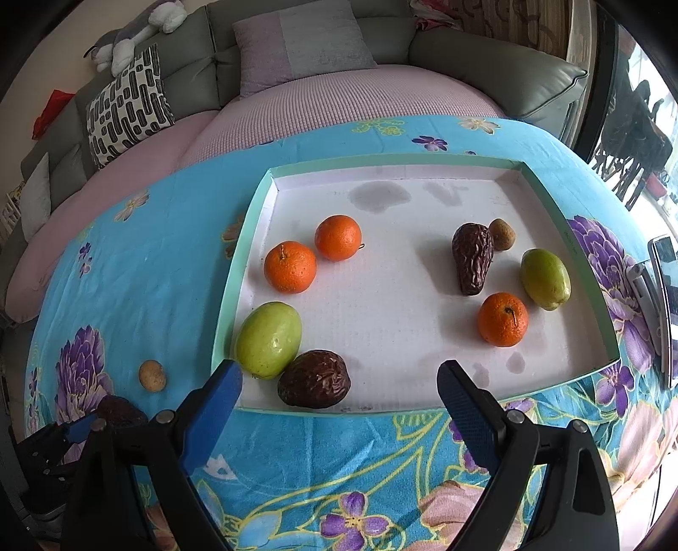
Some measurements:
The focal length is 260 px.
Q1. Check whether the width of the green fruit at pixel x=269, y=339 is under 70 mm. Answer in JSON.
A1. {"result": true}

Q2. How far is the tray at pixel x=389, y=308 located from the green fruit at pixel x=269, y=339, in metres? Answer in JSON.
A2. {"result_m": 0.085}

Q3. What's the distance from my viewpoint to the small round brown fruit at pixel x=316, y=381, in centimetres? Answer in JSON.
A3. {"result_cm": 13.4}

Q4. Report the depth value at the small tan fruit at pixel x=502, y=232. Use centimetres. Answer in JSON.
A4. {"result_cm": 17.7}

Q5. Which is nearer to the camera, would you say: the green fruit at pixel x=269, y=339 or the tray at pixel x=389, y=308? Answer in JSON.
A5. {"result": "green fruit"}

